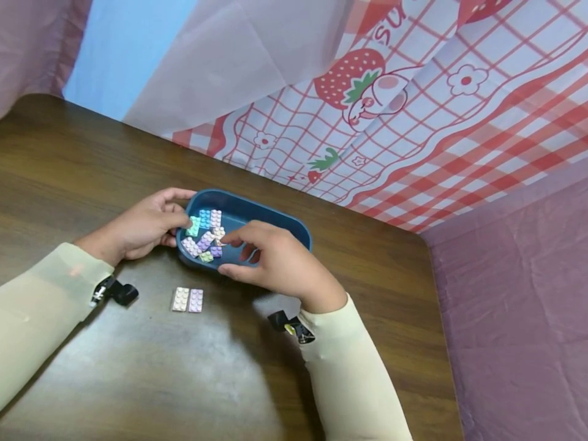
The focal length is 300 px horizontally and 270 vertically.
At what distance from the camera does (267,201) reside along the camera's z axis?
653mm

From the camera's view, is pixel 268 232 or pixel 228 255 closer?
pixel 268 232

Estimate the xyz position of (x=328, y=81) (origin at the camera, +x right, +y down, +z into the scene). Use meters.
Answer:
(0.053, -0.241, 0.471)

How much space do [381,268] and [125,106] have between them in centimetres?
66.7

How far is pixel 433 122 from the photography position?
51.3cm

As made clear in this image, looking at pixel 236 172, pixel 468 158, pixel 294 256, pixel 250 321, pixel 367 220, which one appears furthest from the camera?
pixel 367 220

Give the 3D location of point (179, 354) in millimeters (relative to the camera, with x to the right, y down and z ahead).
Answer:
(-171, 223, 431)

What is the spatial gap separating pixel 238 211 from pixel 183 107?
0.235 metres

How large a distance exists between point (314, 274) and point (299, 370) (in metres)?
0.233

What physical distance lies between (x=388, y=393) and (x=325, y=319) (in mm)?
140

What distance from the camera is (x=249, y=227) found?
42.1cm

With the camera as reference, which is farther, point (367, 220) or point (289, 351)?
point (367, 220)

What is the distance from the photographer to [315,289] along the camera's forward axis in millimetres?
392

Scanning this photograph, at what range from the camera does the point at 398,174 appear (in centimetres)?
64.1

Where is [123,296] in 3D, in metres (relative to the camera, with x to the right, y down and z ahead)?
(-0.240, 0.119, 0.397)

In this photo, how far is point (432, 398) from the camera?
612 mm

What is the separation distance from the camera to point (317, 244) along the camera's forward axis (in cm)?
66.1

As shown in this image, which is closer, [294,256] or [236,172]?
[294,256]

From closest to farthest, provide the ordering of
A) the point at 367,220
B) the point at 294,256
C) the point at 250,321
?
the point at 294,256
the point at 250,321
the point at 367,220

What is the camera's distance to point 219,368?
44.8 cm

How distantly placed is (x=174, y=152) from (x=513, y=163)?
690 millimetres

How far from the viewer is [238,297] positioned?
0.527 meters

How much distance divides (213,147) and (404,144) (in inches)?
14.94
